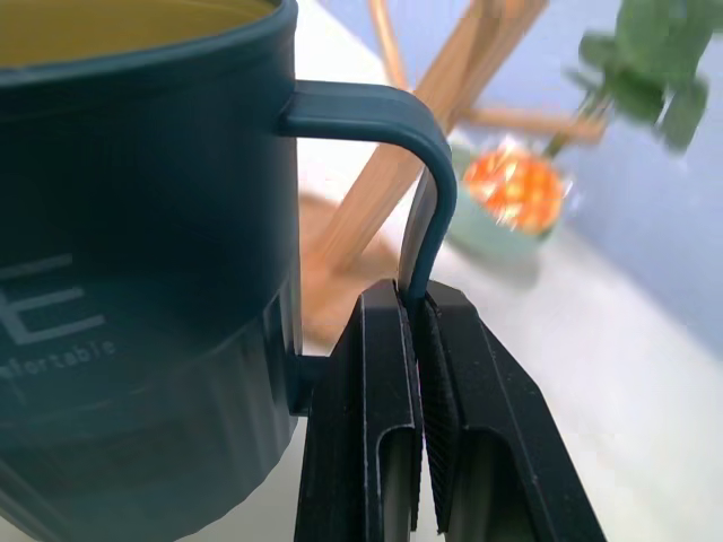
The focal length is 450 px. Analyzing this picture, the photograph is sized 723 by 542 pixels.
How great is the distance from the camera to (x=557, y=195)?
0.395m

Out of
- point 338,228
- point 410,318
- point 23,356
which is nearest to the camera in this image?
point 23,356

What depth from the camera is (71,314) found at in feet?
0.198

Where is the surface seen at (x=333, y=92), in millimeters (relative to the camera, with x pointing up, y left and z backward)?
(29, 4, -73)

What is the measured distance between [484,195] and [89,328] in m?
0.359

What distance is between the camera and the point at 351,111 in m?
0.069

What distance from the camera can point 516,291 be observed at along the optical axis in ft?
1.372

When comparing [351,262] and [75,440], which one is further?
[351,262]

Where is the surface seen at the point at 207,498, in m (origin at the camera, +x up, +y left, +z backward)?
(-0.052, 0.034, -0.101)

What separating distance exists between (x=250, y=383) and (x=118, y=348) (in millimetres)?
28

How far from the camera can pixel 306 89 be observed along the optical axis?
0.072 metres

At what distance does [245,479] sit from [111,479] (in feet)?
0.106

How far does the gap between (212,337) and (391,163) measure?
178 mm

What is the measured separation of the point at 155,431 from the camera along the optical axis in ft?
0.260

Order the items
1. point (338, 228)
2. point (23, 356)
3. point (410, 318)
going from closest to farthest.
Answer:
point (23, 356)
point (410, 318)
point (338, 228)

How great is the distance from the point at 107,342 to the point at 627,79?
449 mm

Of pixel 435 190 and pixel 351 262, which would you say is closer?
pixel 435 190

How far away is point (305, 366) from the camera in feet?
0.359

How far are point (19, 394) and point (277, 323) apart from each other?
0.042m

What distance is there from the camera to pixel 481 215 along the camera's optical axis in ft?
1.221

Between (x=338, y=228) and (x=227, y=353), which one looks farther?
(x=338, y=228)

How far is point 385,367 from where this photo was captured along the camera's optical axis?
0.215 feet

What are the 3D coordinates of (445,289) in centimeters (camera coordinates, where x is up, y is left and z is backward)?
(-0.4, -1.7, -8.5)
